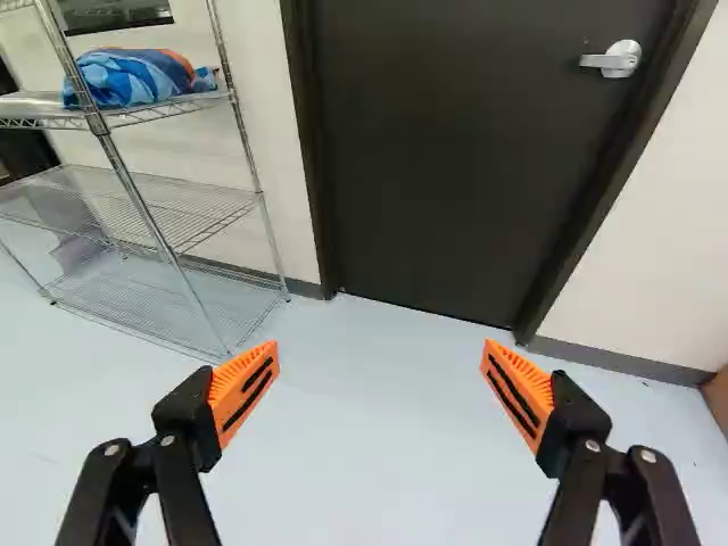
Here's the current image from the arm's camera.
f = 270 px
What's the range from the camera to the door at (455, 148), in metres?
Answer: Looks like 0.879 m.
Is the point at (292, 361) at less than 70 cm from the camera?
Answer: No.
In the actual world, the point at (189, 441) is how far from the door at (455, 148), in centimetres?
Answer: About 98.3 cm apart.
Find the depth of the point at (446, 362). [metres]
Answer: 1.125 m or so.
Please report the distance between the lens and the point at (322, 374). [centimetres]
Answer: That's 106.8 cm.
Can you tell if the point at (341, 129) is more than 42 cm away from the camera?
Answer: Yes.
